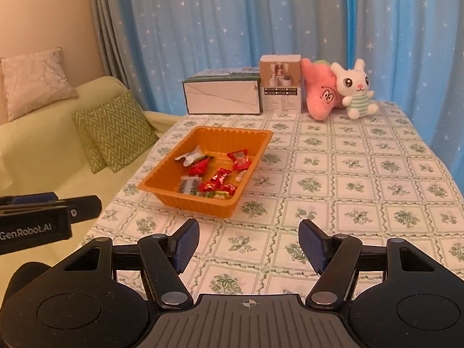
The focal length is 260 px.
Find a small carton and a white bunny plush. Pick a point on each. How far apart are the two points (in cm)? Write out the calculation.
Small carton: pixel (280, 71), depth ≈ 78.1 cm
White bunny plush: pixel (352, 83), depth ≈ 72.4 cm
Gap in the image plane ≈ 22.6 cm
Depth gap = 78.1 - 72.4 = 5.7 cm
Straight-line distance = √(gap in the image plane² + depth gap²) = √(22.6² + 5.7²) = 23.3 cm
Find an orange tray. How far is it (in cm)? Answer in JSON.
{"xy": [216, 141], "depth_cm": 67.2}
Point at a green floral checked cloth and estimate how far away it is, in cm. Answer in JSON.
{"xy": [366, 179], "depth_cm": 53.2}
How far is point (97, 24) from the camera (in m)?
1.35
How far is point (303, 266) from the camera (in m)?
0.37
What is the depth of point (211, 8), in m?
1.04
